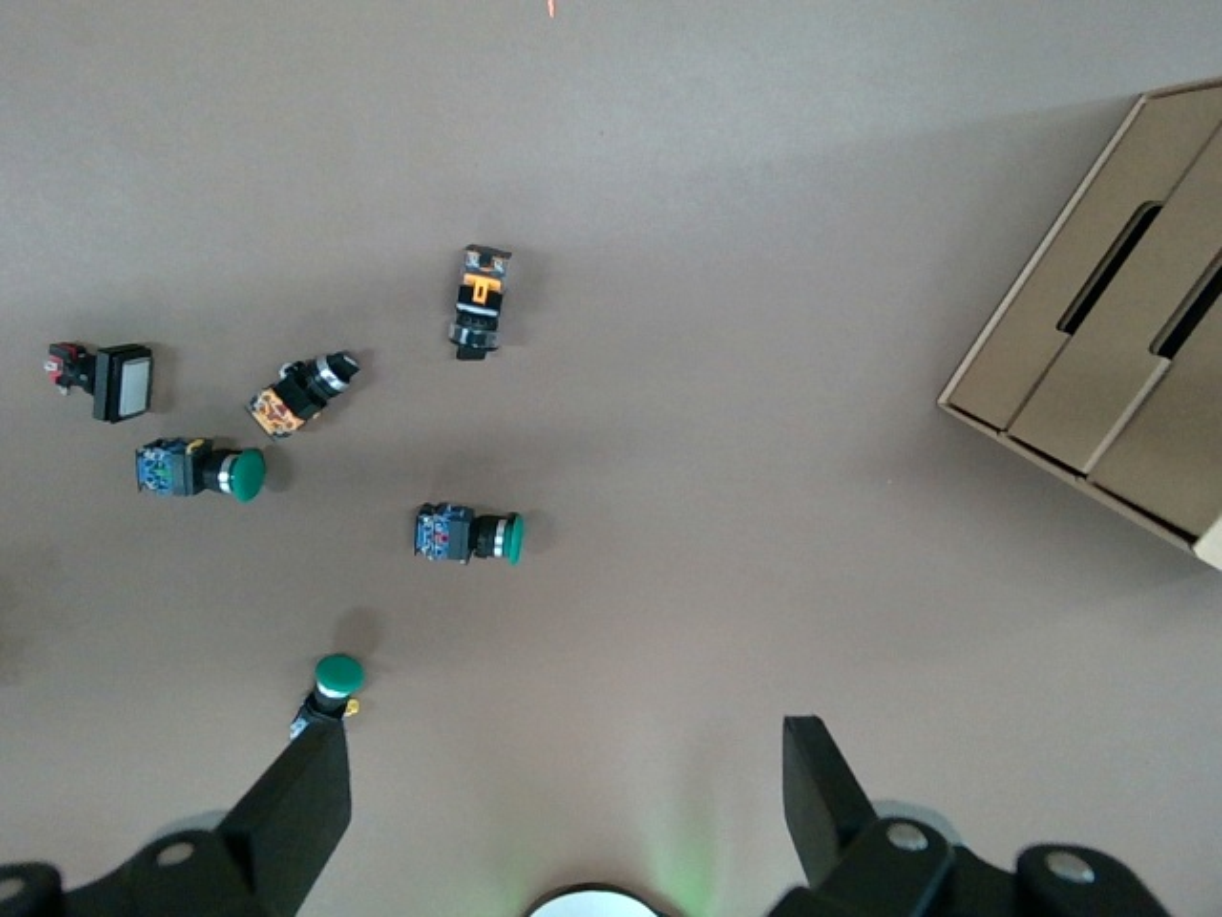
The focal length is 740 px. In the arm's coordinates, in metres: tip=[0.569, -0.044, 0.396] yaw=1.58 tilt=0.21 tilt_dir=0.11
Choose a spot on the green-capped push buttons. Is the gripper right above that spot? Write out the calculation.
Green-capped push buttons: pixel (466, 533)
Going straight down, the gripper lands at: (583, 370)
Error right in the image ~ -0.088 m
Error up in the image ~ -0.115 m
Image right, in the arm's axes = (cos(yaw), sin(yaw)) = (cos(1.58), sin(1.58)) = (-0.009, 1.000)
Image up, in the arm's axes = (-sin(yaw), cos(yaw)) = (-1.000, -0.009)
Move = error right * image right + error up * image up = -0.088 * (-0.009, 1.000) + (-0.115) * (-1.000, -0.009) = (0.116, -0.087) m
Goal = tip + move = (0.569, -0.044) + (0.116, -0.087) = (0.685, -0.131) m
Length of the move = sqrt(0.116**2 + (-0.087)**2) = 0.145 m
Lined up (within 0.02 m)? 0.145 >= 0.02, so no
